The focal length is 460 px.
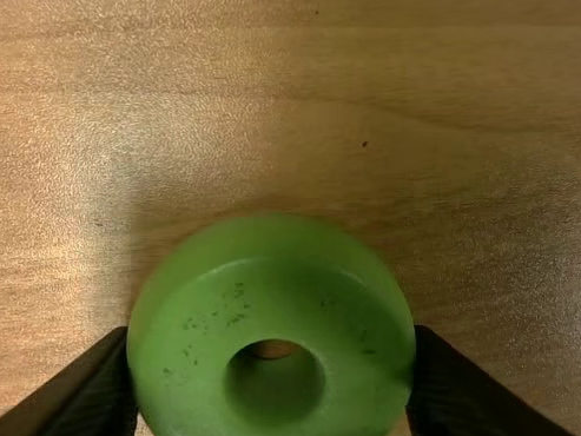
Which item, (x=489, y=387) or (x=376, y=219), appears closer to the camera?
(x=489, y=387)

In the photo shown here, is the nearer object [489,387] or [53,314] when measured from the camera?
[489,387]

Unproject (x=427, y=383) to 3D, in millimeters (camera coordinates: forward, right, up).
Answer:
(83, 24, -29)

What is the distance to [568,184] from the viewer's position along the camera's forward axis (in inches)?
3.68

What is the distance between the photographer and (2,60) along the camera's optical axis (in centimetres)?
7.8

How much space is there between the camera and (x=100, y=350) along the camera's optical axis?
7.7 cm

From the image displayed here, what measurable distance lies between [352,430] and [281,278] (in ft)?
0.109

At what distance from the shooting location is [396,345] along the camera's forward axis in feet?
0.270

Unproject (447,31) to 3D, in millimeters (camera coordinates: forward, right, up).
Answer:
(82, 28, 34)

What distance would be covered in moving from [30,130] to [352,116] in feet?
0.197

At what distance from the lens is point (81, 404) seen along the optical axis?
0.220 ft

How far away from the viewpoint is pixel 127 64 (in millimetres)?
80

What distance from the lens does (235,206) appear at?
90 mm

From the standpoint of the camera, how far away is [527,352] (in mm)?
105

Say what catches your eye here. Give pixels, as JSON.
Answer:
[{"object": "glossy light green ring", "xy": [198, 388]}]

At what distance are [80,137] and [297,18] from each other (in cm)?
4.5
